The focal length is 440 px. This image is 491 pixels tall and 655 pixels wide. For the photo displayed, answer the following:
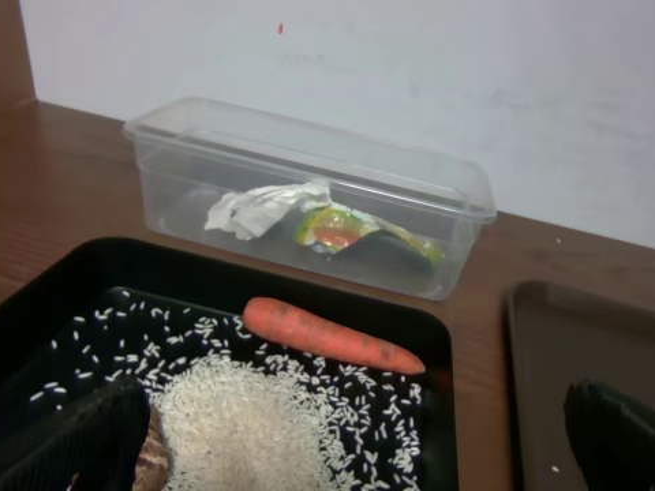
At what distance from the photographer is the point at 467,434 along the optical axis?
283 millimetres

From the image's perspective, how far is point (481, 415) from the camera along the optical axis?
0.297m

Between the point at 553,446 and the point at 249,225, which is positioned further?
the point at 249,225

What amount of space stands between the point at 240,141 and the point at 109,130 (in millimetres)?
239

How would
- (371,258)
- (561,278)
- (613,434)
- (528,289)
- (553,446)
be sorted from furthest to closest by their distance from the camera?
1. (561,278)
2. (528,289)
3. (371,258)
4. (553,446)
5. (613,434)

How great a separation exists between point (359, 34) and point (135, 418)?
53.5 cm

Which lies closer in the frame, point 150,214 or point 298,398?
point 298,398

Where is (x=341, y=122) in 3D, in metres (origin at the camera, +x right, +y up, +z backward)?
(0.020, 0.164, -0.588)

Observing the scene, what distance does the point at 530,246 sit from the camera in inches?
20.68

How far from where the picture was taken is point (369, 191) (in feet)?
1.178

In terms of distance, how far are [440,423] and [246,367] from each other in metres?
0.132

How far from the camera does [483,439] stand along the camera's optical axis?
28.1 centimetres

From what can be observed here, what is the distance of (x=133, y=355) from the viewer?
299 mm

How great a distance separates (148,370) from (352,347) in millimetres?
134

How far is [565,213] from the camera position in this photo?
1.927 ft

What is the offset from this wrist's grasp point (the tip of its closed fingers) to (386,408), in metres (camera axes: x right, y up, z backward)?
(0.033, -0.074, -0.196)

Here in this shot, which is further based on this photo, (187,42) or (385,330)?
(187,42)

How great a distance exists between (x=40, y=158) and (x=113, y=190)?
110mm

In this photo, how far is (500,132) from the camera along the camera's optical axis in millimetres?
555

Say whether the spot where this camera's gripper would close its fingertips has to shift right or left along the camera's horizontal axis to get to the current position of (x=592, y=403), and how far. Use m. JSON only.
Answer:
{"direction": "right", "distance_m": 0.045}

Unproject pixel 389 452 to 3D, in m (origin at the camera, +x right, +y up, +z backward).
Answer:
(0.038, -0.125, -0.264)

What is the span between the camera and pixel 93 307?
1.088 feet

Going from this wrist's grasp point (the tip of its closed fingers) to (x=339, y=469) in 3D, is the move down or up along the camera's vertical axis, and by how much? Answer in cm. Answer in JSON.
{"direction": "down", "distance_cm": 9.4}

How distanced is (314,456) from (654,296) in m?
0.434

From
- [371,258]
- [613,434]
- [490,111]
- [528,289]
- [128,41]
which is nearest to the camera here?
[613,434]

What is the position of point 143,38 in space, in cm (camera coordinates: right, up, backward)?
(-23.7, 26.8, -59.1)

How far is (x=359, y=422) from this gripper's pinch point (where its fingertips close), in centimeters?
20.0
